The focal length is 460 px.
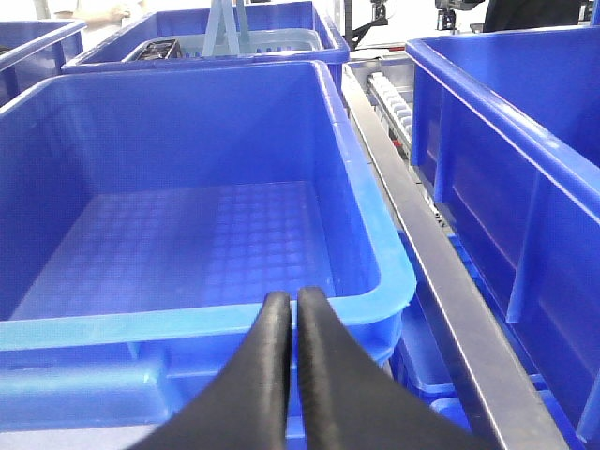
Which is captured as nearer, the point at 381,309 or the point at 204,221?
the point at 381,309

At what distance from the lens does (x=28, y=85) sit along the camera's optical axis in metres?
0.64

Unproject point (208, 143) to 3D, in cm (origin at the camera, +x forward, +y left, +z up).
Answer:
(58.1, 10.2, 7.9)

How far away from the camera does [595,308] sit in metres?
0.26

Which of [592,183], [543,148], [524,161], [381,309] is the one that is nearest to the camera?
[381,309]

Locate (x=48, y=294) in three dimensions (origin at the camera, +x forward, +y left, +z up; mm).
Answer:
(445, 233, -85)

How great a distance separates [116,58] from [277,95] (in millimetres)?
297

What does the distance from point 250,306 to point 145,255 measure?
0.33 m

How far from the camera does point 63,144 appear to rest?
0.54 meters

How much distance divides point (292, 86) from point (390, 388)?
50.3cm

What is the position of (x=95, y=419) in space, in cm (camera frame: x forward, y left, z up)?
(20.9, 8.8, -9.6)

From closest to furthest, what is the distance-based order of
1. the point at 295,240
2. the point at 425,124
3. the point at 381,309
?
the point at 381,309 → the point at 295,240 → the point at 425,124

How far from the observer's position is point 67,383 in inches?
7.80

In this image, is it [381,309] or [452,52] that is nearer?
[381,309]

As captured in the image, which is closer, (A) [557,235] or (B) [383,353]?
(B) [383,353]

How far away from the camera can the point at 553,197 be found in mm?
294

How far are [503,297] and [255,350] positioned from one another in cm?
34.9

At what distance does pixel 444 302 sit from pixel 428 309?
0.02 meters

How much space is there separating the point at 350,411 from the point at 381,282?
0.14m

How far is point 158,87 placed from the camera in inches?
21.36

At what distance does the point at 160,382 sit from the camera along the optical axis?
19.7 cm

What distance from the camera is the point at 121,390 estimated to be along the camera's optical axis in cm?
19.7

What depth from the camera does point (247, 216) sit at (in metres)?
0.55
